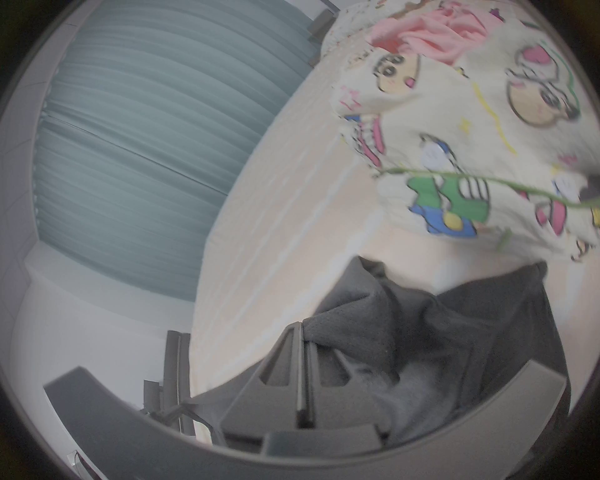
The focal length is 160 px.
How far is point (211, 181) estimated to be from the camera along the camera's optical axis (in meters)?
1.232

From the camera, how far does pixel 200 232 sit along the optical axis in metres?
1.461

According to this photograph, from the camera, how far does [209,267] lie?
68.6 cm

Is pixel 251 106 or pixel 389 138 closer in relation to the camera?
pixel 389 138

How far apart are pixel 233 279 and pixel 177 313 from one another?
211.9 cm

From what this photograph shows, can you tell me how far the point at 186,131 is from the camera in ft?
3.037

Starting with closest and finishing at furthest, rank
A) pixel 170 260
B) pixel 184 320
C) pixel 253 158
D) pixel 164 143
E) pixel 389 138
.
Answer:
pixel 389 138 < pixel 253 158 < pixel 164 143 < pixel 170 260 < pixel 184 320

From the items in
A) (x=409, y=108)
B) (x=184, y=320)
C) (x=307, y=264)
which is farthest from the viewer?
(x=184, y=320)

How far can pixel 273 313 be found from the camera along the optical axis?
205 mm

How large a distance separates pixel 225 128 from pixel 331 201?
131.6 cm

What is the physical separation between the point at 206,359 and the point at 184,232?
1.412m

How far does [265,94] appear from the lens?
0.965 m

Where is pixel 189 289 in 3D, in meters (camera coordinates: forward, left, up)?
(1.819, 1.436, -0.637)

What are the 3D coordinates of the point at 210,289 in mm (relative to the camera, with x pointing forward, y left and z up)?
(536, 325, -180)

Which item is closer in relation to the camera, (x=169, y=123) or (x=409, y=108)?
(x=409, y=108)

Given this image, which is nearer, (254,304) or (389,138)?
(389,138)

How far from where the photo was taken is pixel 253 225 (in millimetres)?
377

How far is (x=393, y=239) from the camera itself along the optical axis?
11.8cm

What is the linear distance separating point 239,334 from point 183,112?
4.801 feet

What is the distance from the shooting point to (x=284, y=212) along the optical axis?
27.6 cm

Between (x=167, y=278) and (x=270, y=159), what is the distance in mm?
2024

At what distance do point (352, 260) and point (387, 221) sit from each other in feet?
0.149

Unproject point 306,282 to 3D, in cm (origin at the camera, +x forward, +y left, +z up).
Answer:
(17.9, -0.8, -4.7)
